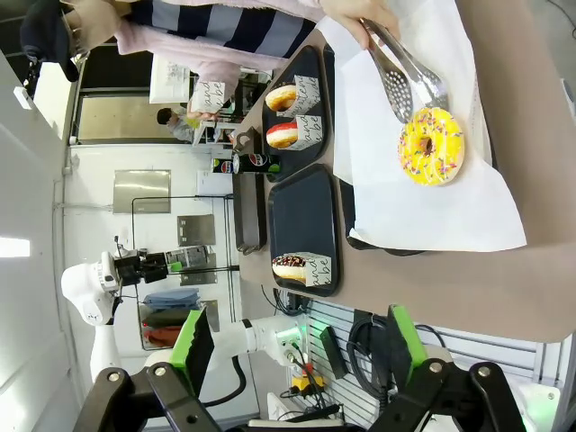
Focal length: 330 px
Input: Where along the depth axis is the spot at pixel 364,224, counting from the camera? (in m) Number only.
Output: 0.49
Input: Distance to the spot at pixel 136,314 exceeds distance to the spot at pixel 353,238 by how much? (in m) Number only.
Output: 3.03
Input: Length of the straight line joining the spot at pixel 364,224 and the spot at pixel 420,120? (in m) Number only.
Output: 0.20
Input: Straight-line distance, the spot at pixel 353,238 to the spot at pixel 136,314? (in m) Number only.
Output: 3.77
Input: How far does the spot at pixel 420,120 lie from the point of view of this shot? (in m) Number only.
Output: 0.34
